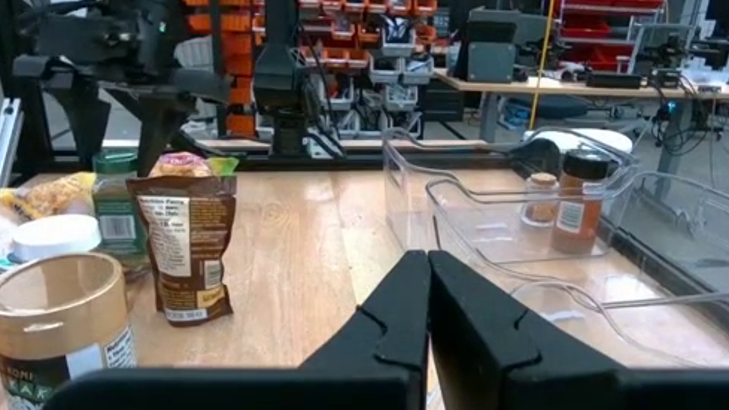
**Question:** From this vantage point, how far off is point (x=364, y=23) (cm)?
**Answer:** It's 222.0 centimeters away.

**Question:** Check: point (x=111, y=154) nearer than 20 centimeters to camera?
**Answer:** No

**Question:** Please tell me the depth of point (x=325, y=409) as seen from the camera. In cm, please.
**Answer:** Looks like 3.6 centimeters.

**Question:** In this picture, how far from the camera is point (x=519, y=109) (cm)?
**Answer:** 326.3 centimeters or so.

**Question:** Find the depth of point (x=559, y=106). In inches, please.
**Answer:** Estimated at 119.0 inches.

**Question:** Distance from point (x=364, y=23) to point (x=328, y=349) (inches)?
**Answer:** roughly 91.6 inches

